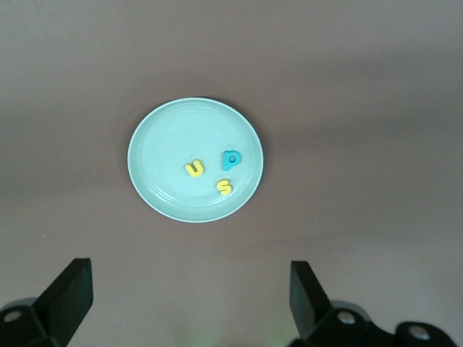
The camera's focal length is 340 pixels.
**Find the true width of the blue plate. In millimeters, please. A rough figure will do. Tell me briefly.**
The blue plate: about 196mm.

**Depth reading at the blue plate? In millimeters, please. A rough figure will do. Answer in a sentence.**
I'd estimate 509mm.

